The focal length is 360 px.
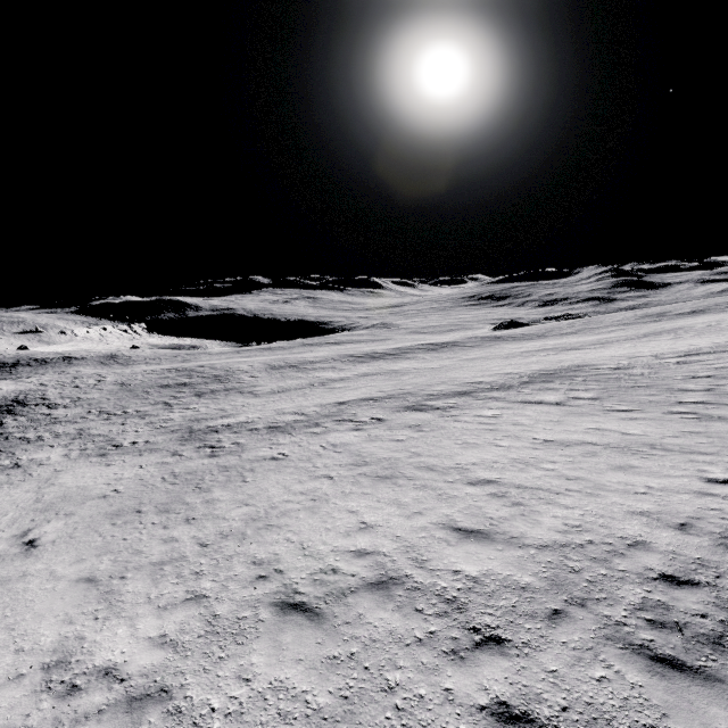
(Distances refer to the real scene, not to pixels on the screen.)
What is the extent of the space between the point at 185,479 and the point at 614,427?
17282mm

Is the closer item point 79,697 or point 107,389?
point 79,697

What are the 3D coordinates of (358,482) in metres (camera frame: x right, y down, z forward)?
(-0.17, 3.97, 12.17)

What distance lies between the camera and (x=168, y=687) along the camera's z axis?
5.60 metres

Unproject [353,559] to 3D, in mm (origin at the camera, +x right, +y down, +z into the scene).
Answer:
(-242, 4367, 8148)

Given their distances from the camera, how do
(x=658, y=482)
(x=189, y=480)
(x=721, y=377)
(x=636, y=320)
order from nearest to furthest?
1. (x=658, y=482)
2. (x=189, y=480)
3. (x=721, y=377)
4. (x=636, y=320)

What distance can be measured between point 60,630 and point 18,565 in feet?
15.5

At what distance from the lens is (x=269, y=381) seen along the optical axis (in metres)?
41.7

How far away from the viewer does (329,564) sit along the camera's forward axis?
8.08 meters

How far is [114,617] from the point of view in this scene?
292 inches

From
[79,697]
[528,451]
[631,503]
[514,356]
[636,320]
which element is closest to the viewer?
[79,697]

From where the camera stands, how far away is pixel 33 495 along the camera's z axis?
652 inches

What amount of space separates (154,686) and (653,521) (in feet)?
33.1

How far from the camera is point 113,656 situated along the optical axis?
637 cm

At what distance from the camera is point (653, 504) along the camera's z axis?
8672 mm

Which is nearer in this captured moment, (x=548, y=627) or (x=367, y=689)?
(x=367, y=689)

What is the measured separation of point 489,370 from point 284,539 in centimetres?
2500

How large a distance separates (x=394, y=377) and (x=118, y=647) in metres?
30.2

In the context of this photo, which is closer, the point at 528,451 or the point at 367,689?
the point at 367,689

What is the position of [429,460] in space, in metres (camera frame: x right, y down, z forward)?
(2.38, 3.50, 13.25)

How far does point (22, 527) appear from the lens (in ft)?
42.7

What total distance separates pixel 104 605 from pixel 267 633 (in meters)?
4.18

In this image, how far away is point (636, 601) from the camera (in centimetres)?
609
